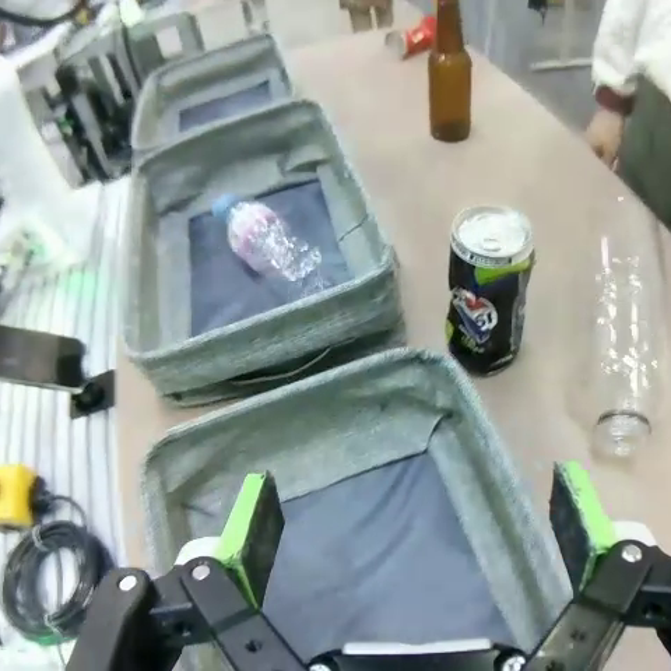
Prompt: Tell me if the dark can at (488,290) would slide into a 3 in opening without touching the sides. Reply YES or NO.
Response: YES

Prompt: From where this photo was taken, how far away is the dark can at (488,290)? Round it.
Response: The dark can at (488,290) has a depth from the camera of 34 cm.

